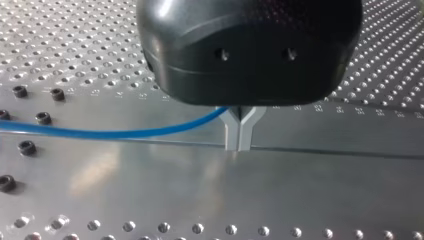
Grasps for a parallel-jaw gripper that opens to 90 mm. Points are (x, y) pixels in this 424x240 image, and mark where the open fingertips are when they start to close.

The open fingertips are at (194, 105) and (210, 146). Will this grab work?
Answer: Yes

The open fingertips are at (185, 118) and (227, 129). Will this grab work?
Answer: No

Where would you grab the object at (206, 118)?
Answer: [[198, 110], [201, 141]]

